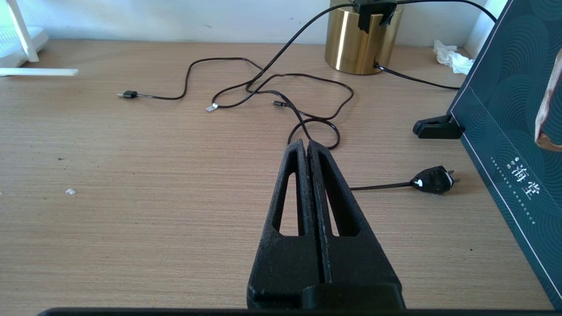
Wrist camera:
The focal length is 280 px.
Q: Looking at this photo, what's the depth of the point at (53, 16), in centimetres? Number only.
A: 55.6
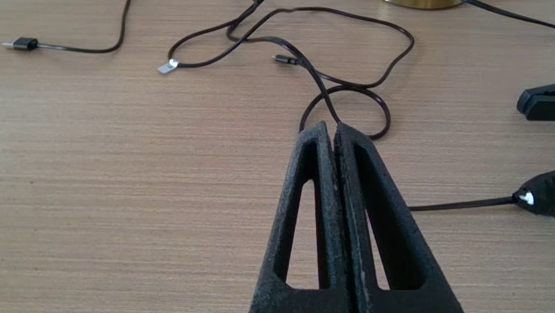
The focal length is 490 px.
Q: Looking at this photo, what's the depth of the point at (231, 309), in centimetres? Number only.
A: 28.3
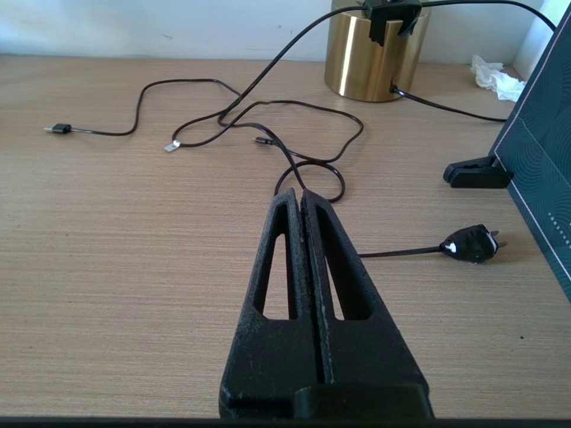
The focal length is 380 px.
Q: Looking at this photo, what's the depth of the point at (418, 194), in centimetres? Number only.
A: 39.9
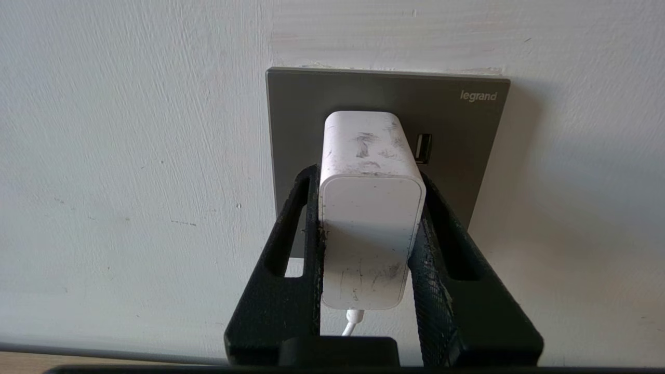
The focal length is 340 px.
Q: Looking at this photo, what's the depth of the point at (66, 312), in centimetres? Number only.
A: 21.3
